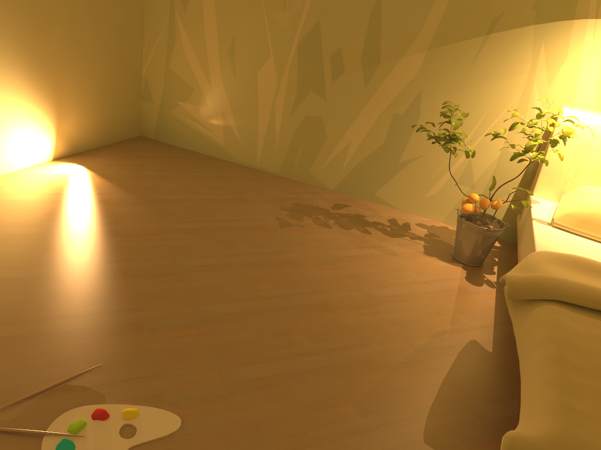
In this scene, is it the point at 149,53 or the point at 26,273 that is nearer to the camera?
the point at 26,273

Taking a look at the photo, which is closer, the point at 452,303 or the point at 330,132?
the point at 452,303

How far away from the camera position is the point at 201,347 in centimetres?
189

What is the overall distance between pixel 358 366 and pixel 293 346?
255 millimetres

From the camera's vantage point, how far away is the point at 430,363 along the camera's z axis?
6.66 feet

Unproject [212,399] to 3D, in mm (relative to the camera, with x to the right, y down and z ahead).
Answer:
(-281, 560, 1668)

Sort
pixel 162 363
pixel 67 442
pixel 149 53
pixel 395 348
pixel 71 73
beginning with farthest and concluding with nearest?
pixel 149 53
pixel 71 73
pixel 395 348
pixel 162 363
pixel 67 442

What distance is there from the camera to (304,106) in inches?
139

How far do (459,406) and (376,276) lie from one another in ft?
2.91

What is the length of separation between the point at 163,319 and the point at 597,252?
1906 millimetres

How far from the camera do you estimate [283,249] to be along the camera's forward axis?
2.71m

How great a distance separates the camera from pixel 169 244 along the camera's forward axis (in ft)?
8.40

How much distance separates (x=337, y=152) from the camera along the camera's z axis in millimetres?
3543

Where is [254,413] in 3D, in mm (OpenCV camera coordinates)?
(-145, 597, 1641)

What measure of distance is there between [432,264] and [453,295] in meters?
0.31

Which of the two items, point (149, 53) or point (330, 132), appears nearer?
point (330, 132)

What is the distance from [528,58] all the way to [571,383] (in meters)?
2.19

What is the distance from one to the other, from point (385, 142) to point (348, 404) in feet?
6.72

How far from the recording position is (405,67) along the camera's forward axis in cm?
320

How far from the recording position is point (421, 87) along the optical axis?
3209 mm

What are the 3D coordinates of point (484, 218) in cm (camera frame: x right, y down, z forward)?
(102, -3, 289)

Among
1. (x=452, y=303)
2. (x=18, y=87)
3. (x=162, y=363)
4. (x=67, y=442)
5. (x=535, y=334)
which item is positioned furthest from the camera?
(x=18, y=87)

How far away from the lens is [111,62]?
3.54m
